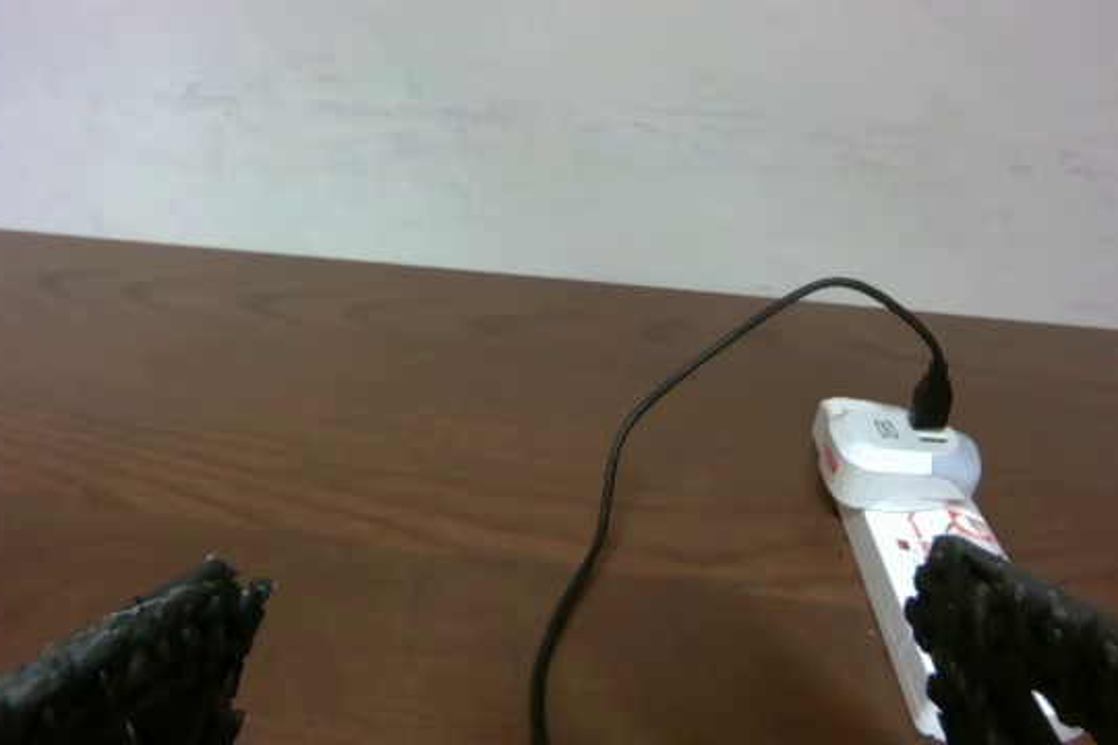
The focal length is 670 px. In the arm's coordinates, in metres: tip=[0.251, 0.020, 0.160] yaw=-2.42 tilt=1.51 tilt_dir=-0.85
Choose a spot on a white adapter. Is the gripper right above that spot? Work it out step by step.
White adapter: at (901, 472)
Spot straight below the gripper: below the image
Error right in the image ≈ 0.162 m
Error up in the image ≈ 0.188 m
Image right, in the arm's axes = (cos(yaw), sin(yaw)) = (cos(-2.42), sin(-2.42)) = (-0.751, -0.661)
Image up, in the arm's axes = (-sin(yaw), cos(yaw)) = (0.661, -0.751)
Move = error right · image right + error up · image up = 0.162 · (-0.751, -0.661) + 0.188 · (0.661, -0.751) = (0.003, -0.248) m
New position = tip + move = (0.251, 0.020) + (0.003, -0.248) = (0.254, -0.228) m
Distance to move = √(0.003² + (-0.248)²) = 0.248 m
Lined up (within 0.02 m)? 0.248 ≥ 0.02, so no
